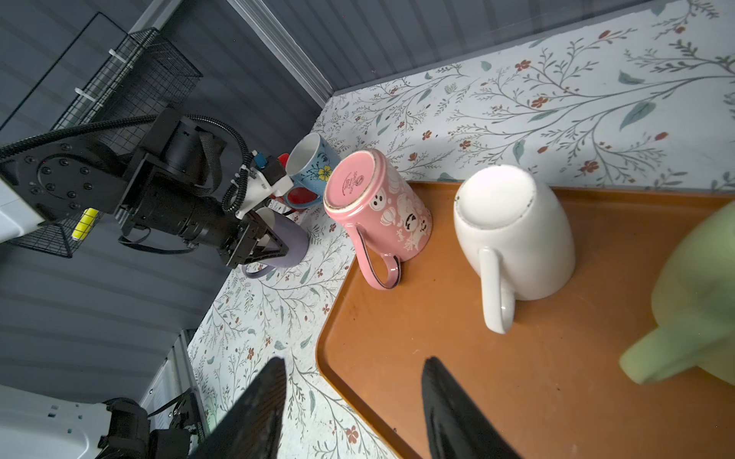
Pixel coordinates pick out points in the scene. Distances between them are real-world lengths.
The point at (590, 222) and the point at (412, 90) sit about 14.5 inches from each other.
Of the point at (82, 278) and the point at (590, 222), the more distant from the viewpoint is the point at (82, 278).
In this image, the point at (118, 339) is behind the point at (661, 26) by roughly 12.7 inches.
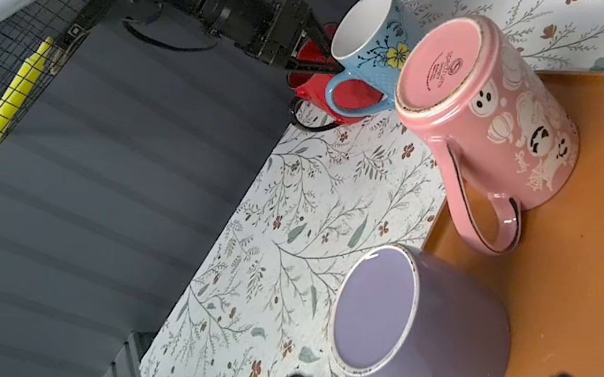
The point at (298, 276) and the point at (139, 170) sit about 12.6 inches from each other.
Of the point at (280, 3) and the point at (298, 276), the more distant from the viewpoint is the point at (298, 276).
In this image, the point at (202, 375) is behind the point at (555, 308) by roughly 12.3 inches.
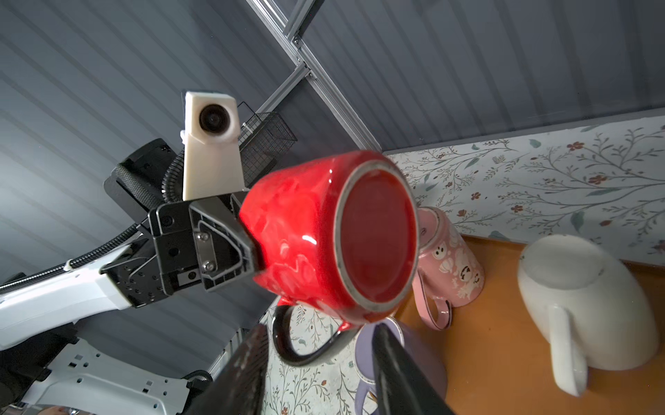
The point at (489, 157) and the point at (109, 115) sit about 34.3 inches from each other.
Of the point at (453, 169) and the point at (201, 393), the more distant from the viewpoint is the point at (453, 169).
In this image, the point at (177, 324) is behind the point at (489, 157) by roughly 7.6 inches.
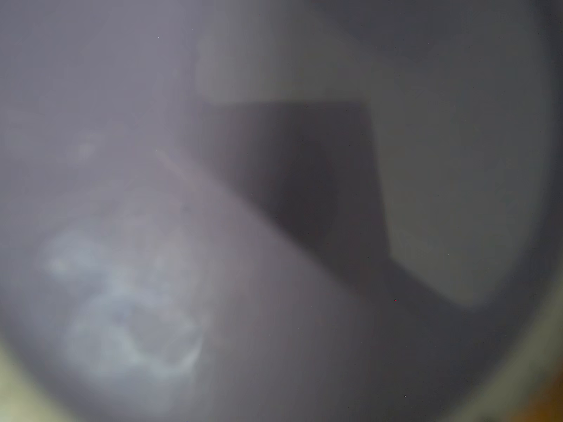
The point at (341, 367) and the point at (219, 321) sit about 2.1 inches from each other.
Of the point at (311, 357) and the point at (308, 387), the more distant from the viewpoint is the point at (308, 387).
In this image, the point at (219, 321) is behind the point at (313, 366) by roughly 1.0 inches.
